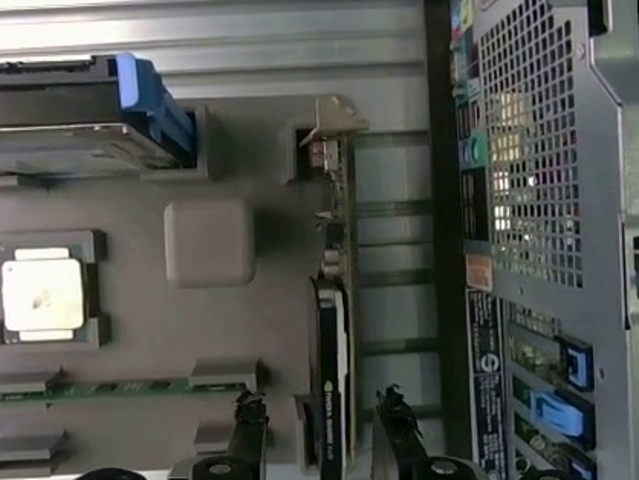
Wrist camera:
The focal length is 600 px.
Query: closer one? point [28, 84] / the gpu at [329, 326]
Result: point [28, 84]
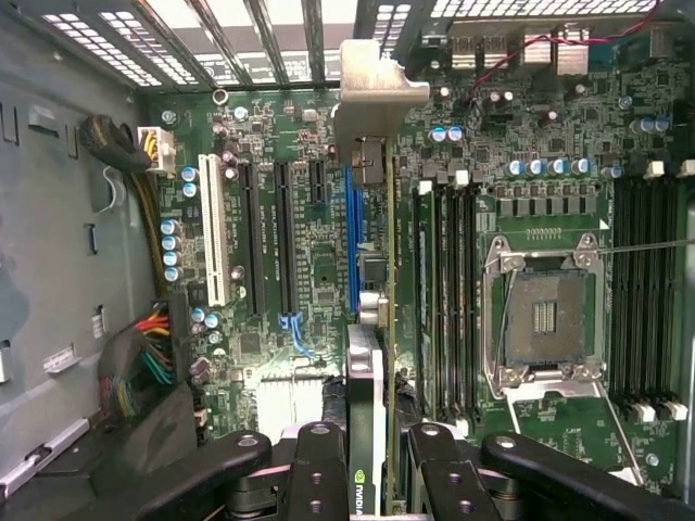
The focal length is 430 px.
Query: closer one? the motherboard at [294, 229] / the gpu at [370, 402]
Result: gpu
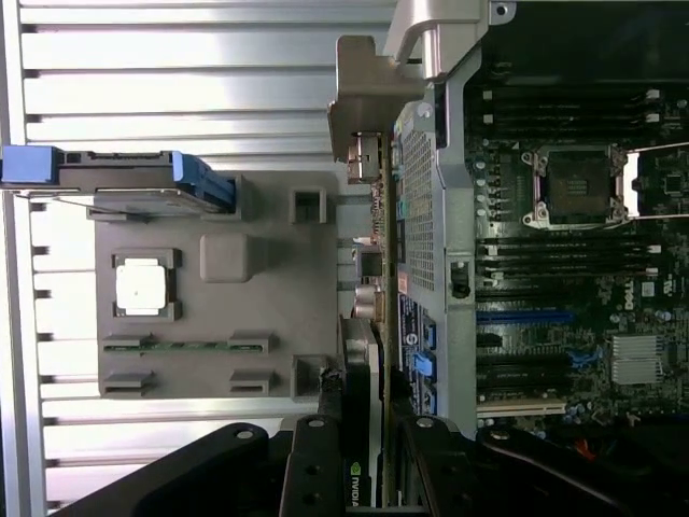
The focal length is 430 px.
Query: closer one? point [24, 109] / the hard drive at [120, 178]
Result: hard drive at [120, 178]
